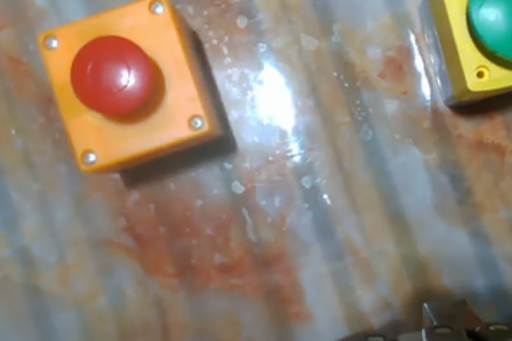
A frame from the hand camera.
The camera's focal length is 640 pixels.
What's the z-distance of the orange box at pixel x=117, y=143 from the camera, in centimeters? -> 34.2
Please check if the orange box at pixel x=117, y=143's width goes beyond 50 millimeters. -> Yes
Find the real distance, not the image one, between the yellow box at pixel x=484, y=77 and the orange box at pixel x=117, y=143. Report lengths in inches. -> 7.8
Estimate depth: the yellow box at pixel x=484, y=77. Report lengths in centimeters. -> 34.9
